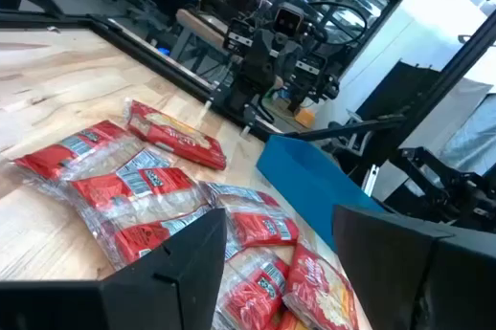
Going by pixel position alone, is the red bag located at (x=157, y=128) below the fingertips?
no
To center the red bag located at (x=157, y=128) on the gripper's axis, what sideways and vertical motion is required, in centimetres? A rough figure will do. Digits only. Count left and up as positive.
(13, -4)
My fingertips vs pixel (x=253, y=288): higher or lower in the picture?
higher
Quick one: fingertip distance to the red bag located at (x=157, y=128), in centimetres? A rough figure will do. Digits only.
33
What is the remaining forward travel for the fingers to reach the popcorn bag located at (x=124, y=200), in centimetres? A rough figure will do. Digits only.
16
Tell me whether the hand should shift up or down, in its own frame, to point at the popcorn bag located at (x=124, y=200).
down
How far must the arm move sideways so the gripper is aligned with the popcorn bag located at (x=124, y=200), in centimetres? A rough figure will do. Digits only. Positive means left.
13
